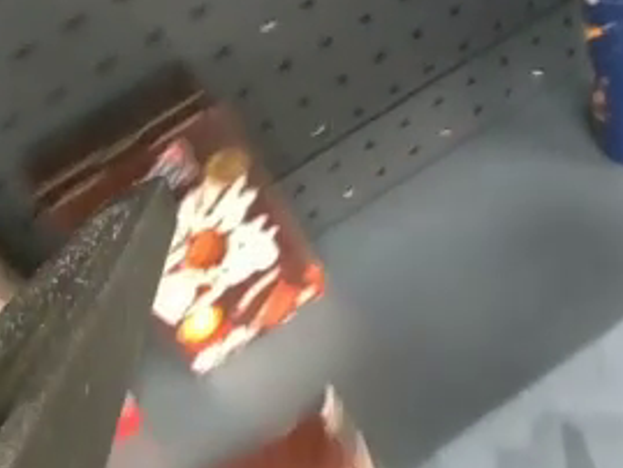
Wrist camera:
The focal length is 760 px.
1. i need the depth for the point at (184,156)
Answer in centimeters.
34.5 cm
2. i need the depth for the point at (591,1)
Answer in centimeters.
34.5 cm
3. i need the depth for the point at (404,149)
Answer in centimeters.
45.7 cm
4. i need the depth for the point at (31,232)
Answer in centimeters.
38.9 cm
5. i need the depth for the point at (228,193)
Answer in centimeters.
36.7 cm
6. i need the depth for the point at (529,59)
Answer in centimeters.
45.8 cm
